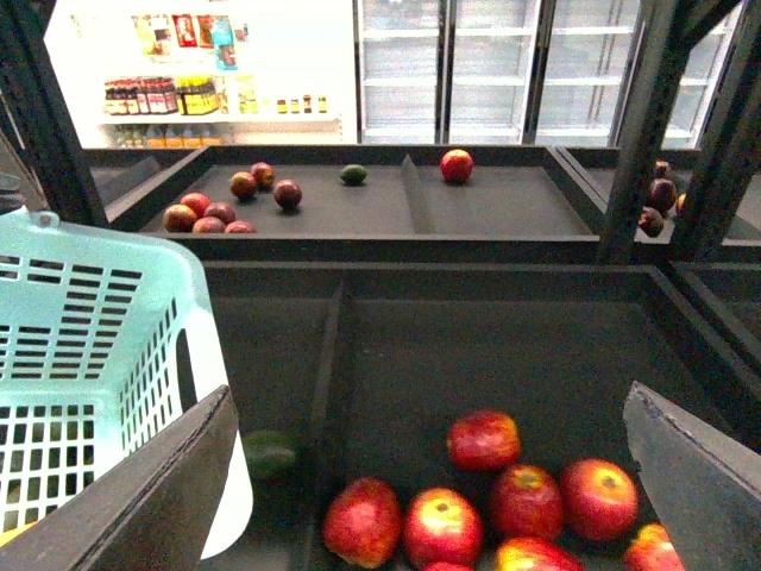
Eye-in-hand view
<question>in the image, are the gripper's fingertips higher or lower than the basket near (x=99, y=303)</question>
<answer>The gripper's fingertips are lower in the image.</answer>
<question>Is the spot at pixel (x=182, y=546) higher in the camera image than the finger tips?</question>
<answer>No.</answer>
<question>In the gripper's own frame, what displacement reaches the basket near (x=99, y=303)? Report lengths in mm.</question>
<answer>It's 264 mm to the left, 153 mm down and 286 mm forward.</answer>
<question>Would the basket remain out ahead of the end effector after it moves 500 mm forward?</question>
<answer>no</answer>
